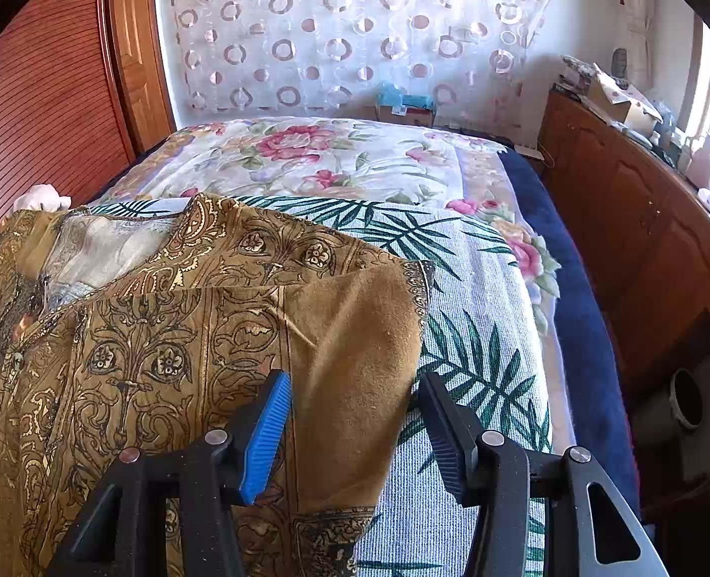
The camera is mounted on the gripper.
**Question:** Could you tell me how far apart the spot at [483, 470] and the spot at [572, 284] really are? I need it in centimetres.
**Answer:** 51.3

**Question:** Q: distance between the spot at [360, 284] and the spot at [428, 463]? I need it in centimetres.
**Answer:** 8.2

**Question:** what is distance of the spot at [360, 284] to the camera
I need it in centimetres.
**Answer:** 14.3

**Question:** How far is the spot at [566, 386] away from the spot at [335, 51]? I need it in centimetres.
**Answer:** 179.4

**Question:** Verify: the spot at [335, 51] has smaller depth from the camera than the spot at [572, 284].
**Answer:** No

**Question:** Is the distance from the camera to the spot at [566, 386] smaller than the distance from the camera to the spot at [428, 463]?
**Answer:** No

